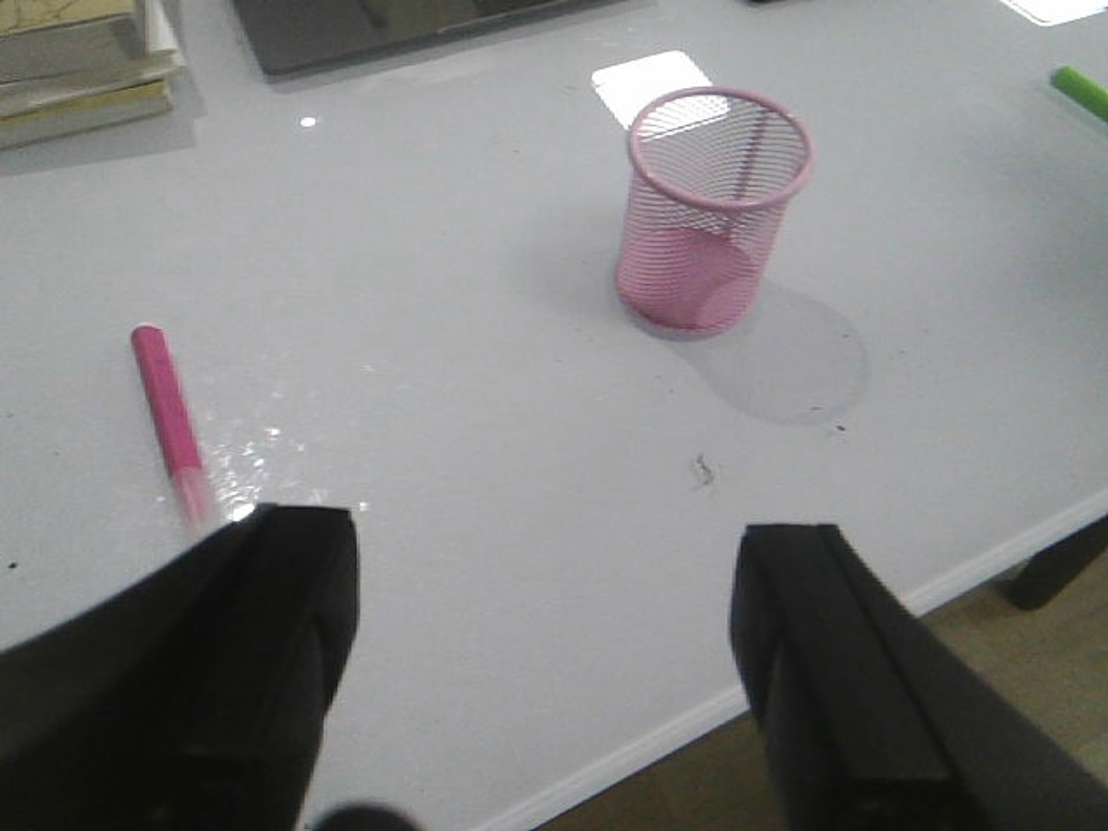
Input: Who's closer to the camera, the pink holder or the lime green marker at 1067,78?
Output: pink holder
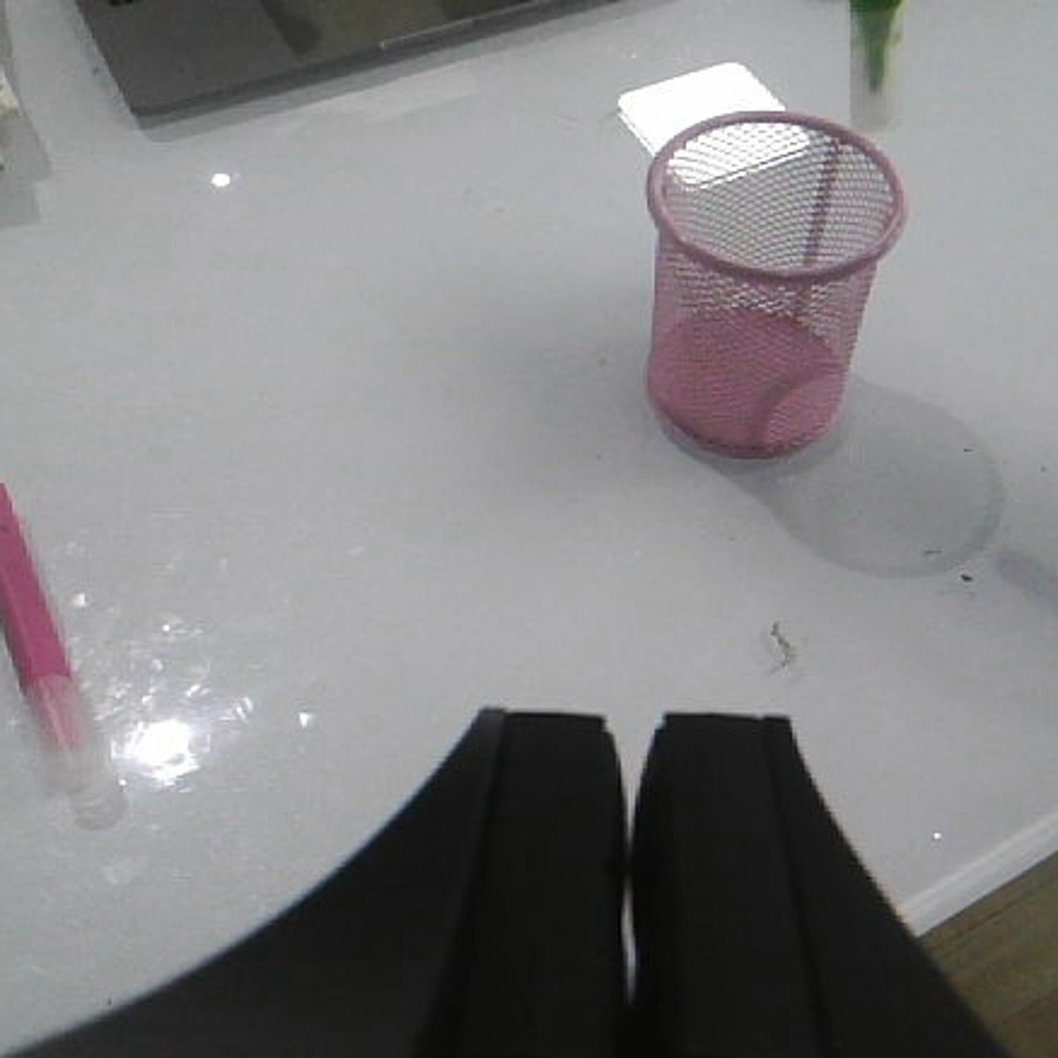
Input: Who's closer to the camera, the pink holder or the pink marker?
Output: pink marker
